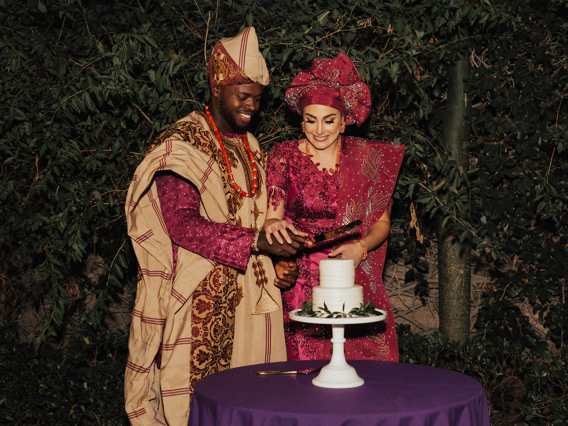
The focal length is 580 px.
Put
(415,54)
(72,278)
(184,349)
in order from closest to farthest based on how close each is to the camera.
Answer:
(184,349), (415,54), (72,278)

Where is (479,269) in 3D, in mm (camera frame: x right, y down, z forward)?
(1334, 384, 3938)

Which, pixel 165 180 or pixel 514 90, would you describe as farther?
pixel 514 90

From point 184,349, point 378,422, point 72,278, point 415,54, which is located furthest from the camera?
point 72,278

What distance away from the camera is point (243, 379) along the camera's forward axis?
2127 millimetres

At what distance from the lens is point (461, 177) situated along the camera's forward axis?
10.5ft

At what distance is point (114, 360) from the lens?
3874 millimetres

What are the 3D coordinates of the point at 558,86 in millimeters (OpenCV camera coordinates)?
(1688, -778, 3547)

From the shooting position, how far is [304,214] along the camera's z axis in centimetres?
281

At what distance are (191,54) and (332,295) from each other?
88.1 inches

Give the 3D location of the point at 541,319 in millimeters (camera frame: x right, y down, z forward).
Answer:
(1615, 670, 3613)

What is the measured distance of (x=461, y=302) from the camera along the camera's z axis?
369cm

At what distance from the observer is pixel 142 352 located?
2639 millimetres

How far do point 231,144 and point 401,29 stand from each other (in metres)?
1.14

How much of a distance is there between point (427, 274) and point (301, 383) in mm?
2188

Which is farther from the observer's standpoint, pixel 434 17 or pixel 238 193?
pixel 434 17

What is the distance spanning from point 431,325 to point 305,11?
2.24m

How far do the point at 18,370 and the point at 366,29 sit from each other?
9.96ft

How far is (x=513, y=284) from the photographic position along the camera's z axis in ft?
12.1

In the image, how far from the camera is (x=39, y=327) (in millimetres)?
4446

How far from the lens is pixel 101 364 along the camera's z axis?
402 cm

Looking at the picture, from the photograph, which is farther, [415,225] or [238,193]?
[415,225]

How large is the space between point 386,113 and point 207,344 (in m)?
2.06
